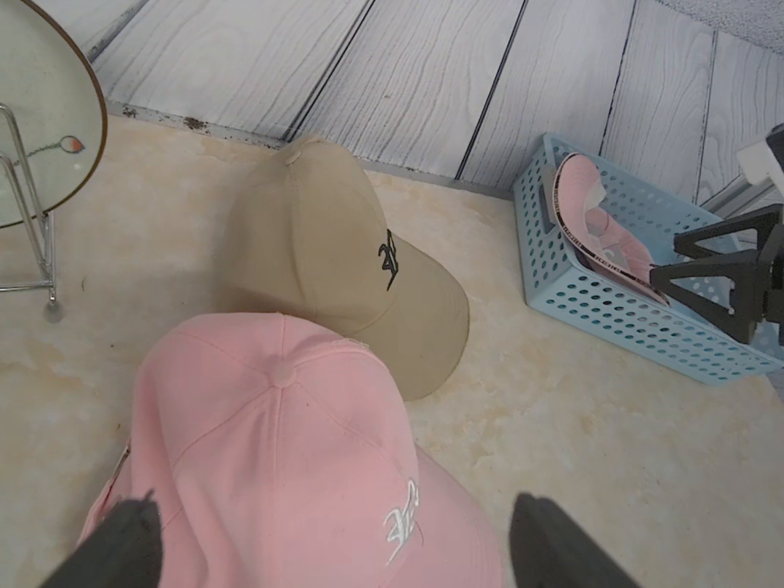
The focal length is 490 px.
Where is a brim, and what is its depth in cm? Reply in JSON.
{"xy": [419, 333], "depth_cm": 42.7}
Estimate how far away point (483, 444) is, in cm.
41.9
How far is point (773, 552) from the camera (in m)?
0.47
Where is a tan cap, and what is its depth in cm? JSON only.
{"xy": [312, 259], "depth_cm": 34.7}
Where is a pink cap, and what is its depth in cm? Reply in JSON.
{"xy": [327, 541], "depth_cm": 23.9}
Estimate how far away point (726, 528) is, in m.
0.47
